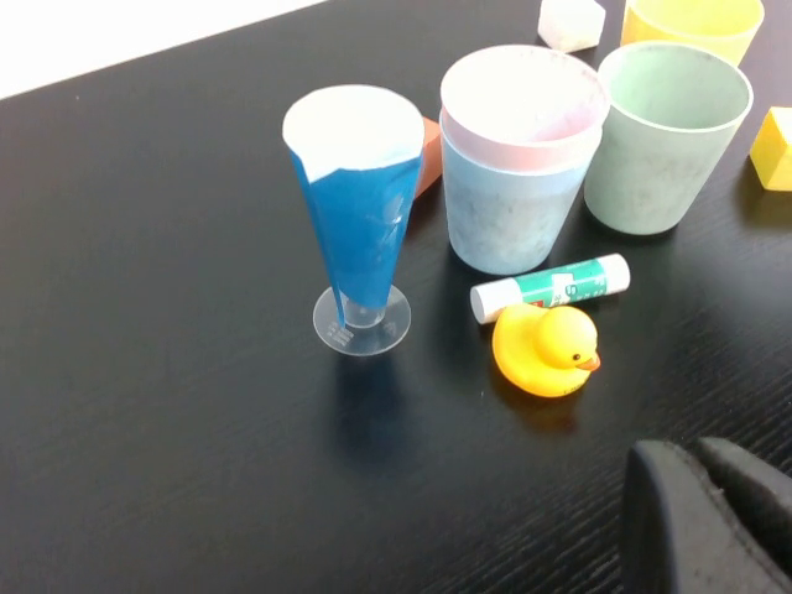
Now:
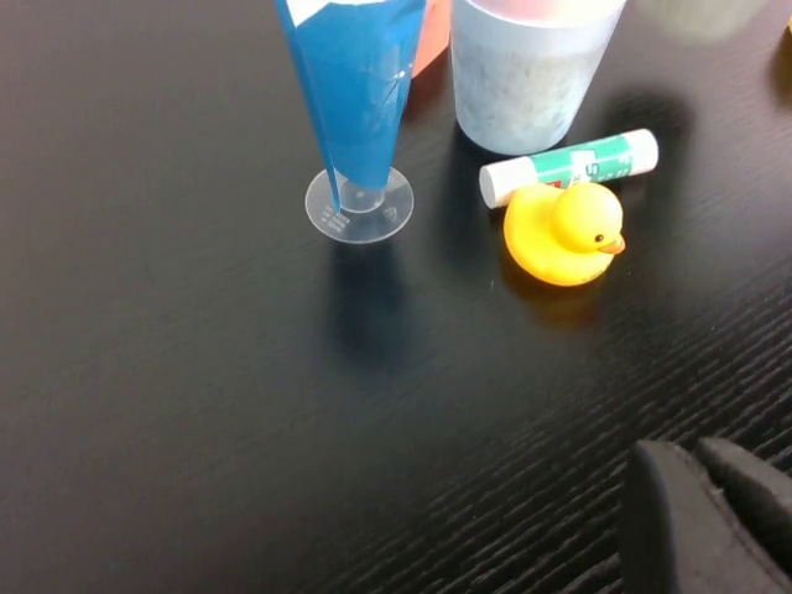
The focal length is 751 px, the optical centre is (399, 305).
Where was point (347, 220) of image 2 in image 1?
[351, 335]
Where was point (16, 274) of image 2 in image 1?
[52, 385]
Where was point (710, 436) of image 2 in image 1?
hidden
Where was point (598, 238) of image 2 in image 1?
[575, 357]
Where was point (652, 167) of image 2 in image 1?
[625, 288]
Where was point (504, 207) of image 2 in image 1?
[492, 323]
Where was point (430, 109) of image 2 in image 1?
[426, 231]
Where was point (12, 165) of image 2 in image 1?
[50, 283]
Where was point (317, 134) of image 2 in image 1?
[326, 263]
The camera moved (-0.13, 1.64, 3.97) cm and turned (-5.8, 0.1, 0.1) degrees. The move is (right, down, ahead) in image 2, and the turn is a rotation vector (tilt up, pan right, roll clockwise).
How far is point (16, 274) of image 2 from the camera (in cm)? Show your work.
In image 1: (52, 385)
Lens distortion: small
Corrected for the turn = (52, 385) rotated by (5.8, -0.1, -0.1) degrees = (52, 309)
Shift in x = 52 − 16 = 36 px
Pixels from centre = 52 − 399 = -347 px
Depth = (focal length × move right − pixels from centre × move ahead) ÷ shift = (751 × (-0.13) − (-347) × 3.97) ÷ 36 = (-97.63 − (-1377.59)) ÷ 36 = 1279.96 ÷ 36 = 35.6 cm
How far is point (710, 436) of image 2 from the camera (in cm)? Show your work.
In image 1: hidden, so can't triangulate
Depth by eye ≈ 30.6 cm
